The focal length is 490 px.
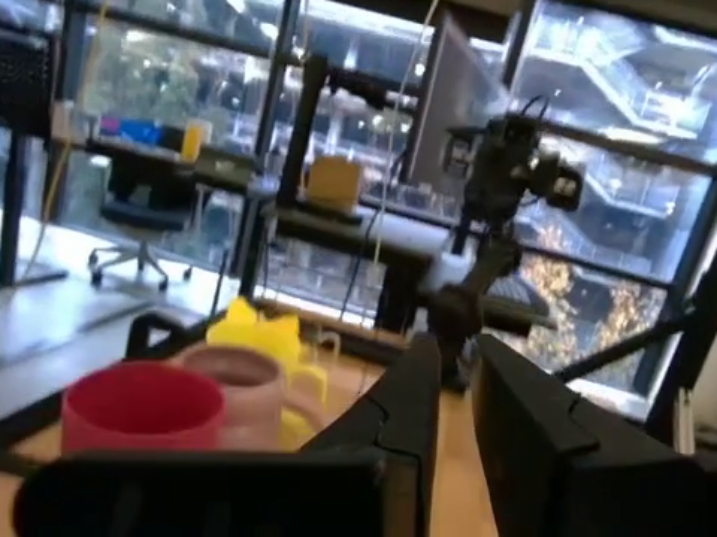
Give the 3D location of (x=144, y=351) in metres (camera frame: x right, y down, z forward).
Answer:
(-0.279, 0.109, 0.655)

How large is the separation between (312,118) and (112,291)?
7.782 ft

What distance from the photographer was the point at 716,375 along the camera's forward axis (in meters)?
3.007

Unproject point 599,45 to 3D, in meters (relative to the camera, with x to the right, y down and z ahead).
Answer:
(1.691, -1.567, 3.246)

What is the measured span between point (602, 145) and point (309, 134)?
2914mm

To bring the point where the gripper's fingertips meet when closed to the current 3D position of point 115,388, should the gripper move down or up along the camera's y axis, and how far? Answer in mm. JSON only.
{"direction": "down", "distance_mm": 49}

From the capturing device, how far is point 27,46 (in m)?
2.068

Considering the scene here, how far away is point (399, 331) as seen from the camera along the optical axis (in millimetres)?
1265

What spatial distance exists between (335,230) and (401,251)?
0.180 meters

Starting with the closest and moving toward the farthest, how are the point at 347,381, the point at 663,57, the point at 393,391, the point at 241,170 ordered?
the point at 393,391
the point at 347,381
the point at 241,170
the point at 663,57

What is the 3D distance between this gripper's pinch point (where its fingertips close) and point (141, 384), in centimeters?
24.4

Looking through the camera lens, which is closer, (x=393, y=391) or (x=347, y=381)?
(x=393, y=391)

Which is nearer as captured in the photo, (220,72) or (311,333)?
(311,333)

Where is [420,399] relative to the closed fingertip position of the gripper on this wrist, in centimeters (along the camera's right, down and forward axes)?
(-1.0, 0.0, -3.4)

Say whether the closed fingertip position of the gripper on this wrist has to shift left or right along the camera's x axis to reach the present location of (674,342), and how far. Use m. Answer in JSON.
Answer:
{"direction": "right", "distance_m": 0.498}

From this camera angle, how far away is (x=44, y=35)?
2044mm

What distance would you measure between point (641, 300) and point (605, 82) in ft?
5.407

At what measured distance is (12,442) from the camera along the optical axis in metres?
0.449

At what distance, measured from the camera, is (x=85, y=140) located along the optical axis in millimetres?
2190

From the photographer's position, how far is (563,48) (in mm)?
3286

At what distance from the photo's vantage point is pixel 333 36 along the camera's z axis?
3330mm

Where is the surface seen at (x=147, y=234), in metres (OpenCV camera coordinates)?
(-1.415, -0.225, 3.381)

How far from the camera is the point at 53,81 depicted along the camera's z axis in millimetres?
2096

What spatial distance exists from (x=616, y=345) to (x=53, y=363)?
2.238 m

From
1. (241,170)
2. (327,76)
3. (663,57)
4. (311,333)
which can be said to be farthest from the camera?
(663,57)

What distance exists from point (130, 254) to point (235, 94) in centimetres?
132.2

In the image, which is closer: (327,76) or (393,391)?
(393,391)
